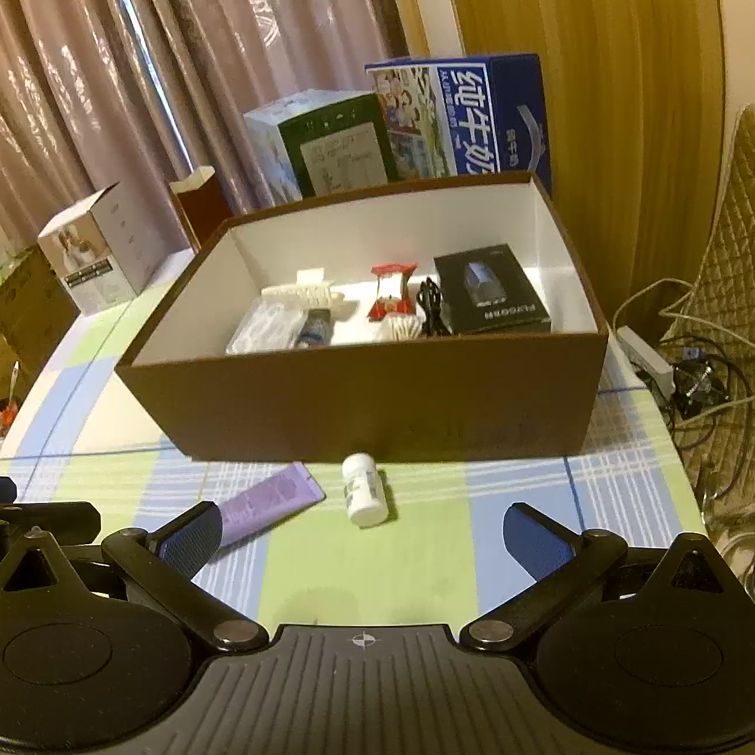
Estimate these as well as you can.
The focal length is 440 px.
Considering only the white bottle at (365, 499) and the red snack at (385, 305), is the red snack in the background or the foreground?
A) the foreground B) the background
B
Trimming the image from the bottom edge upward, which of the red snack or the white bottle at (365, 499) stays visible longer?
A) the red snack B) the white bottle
A
